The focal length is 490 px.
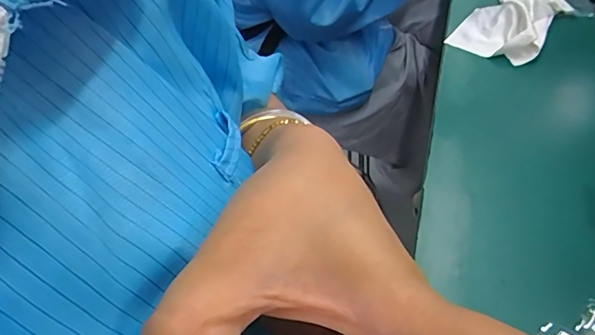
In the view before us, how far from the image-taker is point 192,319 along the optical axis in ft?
0.38

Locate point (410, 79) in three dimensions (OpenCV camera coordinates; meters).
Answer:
(0.195, -0.150, 0.834)

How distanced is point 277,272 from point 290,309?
0.01 metres

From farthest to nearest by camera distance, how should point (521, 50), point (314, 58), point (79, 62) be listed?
point (314, 58), point (521, 50), point (79, 62)

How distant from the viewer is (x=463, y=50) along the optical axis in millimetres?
516

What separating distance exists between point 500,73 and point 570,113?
0.10m

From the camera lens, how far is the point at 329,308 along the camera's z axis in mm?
125

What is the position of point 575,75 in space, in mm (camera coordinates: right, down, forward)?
(305, -100, 525)

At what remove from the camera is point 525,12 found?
1.656 ft

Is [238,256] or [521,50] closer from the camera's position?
[238,256]

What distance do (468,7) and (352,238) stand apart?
0.53 metres

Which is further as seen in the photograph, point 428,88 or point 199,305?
point 428,88

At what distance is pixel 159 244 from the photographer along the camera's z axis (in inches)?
5.77

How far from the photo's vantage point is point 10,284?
11.6 cm

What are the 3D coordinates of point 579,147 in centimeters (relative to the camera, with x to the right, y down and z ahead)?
(31.1, -2.2, 52.7)

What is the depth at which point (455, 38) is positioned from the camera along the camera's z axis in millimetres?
529

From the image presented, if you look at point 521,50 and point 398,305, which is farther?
point 521,50

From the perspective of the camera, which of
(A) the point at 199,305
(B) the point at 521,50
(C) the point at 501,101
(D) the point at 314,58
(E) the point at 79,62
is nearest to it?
(A) the point at 199,305

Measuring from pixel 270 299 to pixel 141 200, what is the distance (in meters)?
0.05

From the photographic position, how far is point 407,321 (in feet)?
0.38

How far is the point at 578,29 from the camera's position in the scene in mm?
533

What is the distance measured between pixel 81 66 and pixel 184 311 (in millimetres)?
76
